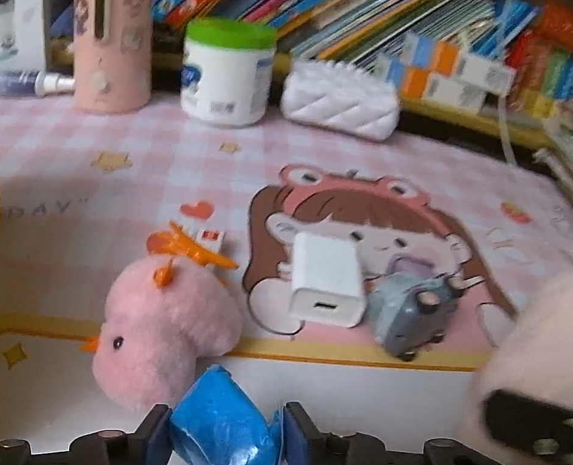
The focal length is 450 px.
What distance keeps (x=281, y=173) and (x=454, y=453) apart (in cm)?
32.2

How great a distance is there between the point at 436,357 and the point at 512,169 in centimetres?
39.7

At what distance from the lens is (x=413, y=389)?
0.232m

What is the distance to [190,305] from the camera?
0.617ft

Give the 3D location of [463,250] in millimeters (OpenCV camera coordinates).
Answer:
(147, 11, 356)

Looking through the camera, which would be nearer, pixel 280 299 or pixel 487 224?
pixel 280 299

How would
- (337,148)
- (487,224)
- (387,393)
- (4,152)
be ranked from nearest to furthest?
(387,393), (4,152), (487,224), (337,148)

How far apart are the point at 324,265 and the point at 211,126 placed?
0.244 m

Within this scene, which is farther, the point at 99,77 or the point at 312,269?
the point at 99,77

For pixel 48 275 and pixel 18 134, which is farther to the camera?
pixel 18 134

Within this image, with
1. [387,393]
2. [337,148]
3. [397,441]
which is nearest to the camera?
[397,441]

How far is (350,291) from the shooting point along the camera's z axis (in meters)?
0.248

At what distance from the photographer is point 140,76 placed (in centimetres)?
43.9

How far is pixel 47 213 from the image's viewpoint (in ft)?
0.954

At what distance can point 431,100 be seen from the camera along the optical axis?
552mm

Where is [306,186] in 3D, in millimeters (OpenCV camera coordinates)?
(17, -39, 380)

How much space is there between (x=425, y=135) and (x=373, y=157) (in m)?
0.146

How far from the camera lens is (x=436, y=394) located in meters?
0.231

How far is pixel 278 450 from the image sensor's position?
12.2 cm

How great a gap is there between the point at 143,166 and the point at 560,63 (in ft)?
2.178

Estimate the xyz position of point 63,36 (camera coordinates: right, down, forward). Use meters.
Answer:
(-0.281, -0.272, 0.508)

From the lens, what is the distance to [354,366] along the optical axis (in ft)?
0.778

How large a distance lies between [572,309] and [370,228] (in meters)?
0.208
